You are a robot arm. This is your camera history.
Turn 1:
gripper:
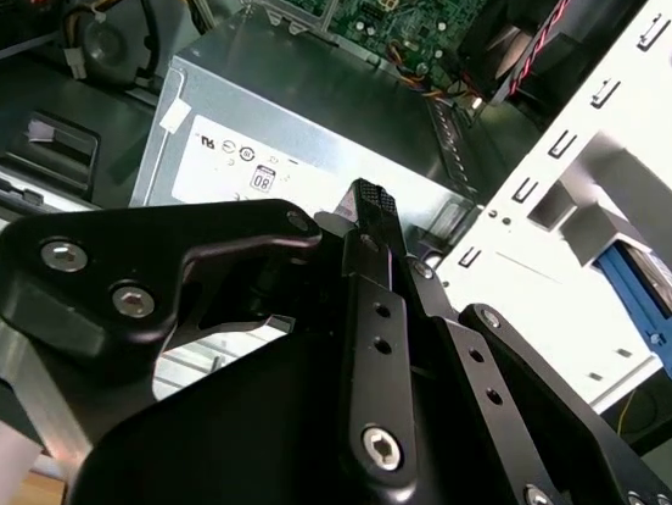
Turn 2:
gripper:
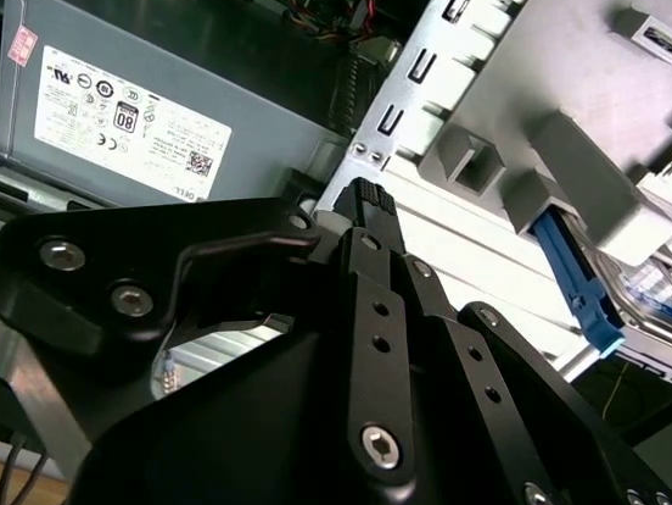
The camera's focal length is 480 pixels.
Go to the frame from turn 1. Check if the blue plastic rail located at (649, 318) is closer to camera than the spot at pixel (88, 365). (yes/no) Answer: no
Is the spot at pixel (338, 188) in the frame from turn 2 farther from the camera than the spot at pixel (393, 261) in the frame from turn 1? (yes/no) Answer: yes
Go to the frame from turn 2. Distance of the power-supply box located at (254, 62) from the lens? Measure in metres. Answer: about 0.216 m
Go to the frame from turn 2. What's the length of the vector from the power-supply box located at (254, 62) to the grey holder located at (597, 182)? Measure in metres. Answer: about 0.192 m
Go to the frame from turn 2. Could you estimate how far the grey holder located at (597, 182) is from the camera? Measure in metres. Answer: about 0.262 m
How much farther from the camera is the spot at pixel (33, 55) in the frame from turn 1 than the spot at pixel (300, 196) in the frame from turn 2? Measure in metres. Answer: 0.118 m
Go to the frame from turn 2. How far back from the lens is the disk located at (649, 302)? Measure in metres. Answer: about 0.284 m
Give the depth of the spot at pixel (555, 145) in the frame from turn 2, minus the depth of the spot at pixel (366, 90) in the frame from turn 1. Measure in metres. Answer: 0.055 m
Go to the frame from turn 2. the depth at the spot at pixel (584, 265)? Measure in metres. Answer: about 0.291 m
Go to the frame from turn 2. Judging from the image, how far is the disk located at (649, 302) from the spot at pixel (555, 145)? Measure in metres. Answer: about 0.115 m
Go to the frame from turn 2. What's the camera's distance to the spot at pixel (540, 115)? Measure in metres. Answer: about 0.340 m
